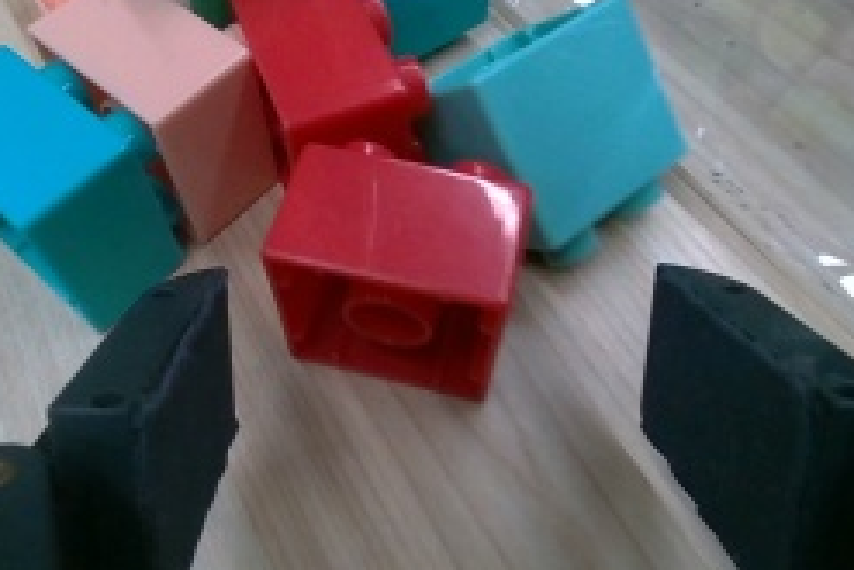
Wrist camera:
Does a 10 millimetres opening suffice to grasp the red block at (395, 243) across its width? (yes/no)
no
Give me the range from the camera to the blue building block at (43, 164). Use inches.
4.0 inches
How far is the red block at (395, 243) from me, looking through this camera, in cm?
9.4 centimetres
